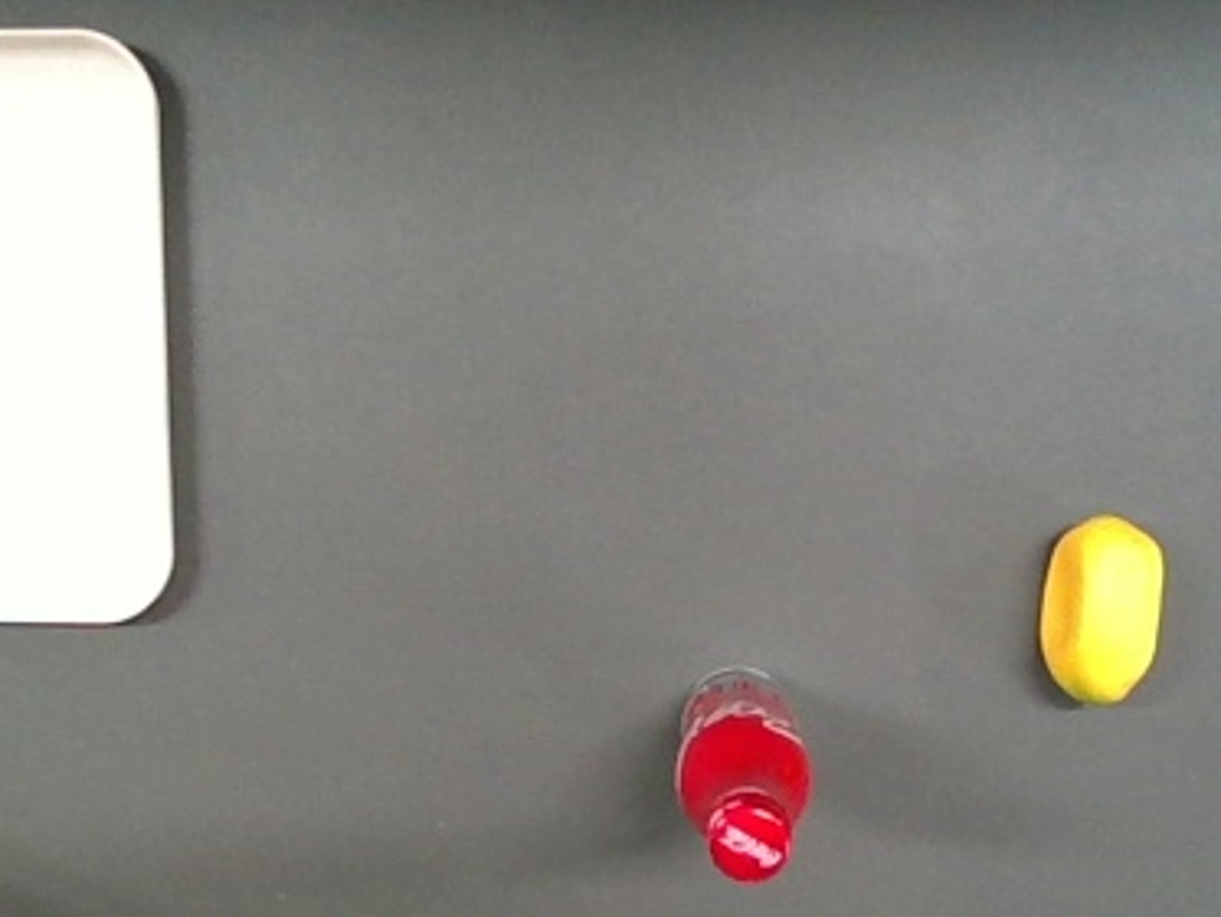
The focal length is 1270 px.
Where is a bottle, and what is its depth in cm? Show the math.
Pixel: (741, 777)
Endpoints: (675, 776), (810, 776)
Apparent span = 810 − 675 = 135 px
Physical span ≈ 4.9 cm
Distance from the camera = focal length × physical span / apparent span = 1270 × 4.9 / 135 = 46.1 cm
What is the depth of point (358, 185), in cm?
56.7
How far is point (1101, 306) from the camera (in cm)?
57.2
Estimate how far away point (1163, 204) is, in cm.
56.7
